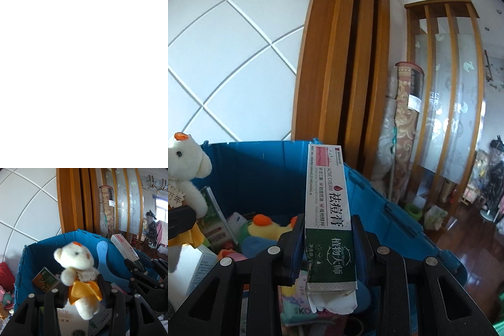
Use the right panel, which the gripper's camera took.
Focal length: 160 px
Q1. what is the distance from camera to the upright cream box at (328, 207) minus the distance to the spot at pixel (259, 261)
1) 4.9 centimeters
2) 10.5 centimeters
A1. 1)

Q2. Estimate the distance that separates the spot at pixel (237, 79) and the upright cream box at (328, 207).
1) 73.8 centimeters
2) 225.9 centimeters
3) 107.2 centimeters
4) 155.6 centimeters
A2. 1)

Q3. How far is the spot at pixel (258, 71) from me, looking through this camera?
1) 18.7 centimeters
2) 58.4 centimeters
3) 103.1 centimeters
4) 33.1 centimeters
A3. 2)

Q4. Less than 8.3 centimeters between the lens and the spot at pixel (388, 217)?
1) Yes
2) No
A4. 2)

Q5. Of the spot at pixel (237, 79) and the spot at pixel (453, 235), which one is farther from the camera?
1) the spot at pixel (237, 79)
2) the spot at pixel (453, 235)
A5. 2)

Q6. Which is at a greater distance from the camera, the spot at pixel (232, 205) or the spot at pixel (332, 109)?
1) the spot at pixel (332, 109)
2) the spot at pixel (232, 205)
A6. 1)

